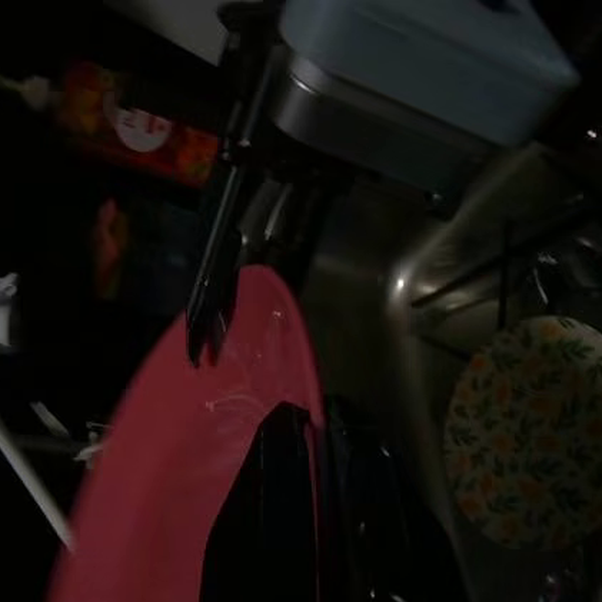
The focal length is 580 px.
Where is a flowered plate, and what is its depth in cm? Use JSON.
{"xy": [544, 413], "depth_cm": 46.4}
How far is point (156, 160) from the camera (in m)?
0.652
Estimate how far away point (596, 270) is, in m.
0.475
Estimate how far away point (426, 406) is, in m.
0.604
